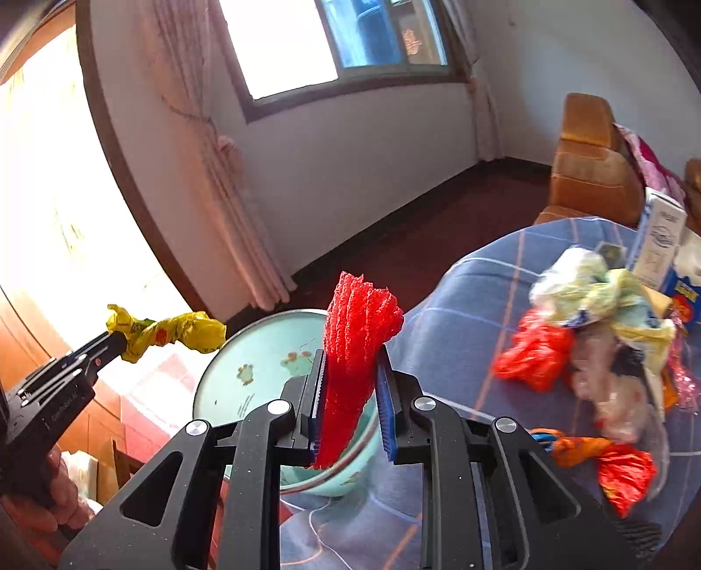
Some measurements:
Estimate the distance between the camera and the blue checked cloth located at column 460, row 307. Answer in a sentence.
From the lens, the blue checked cloth located at column 460, row 307 is about 25.8 cm away.

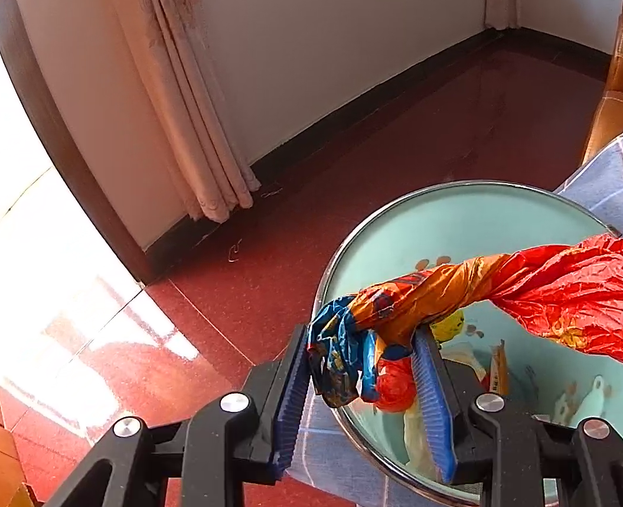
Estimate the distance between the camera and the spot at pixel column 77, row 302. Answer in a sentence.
From the lens, the spot at pixel column 77, row 302 is about 108.2 cm away.

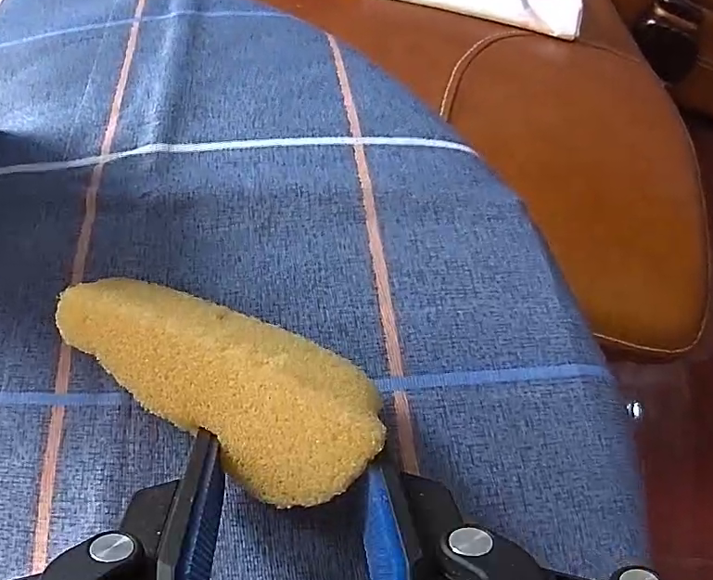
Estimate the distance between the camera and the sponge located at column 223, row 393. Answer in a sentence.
From the lens, the sponge located at column 223, row 393 is about 11.1 cm away.

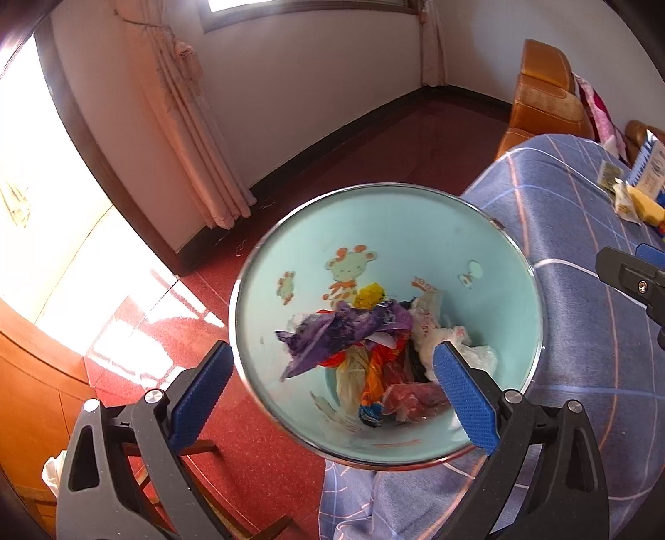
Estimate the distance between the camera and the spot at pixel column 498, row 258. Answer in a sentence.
From the lens, the spot at pixel column 498, row 258 is about 18.3 cm away.

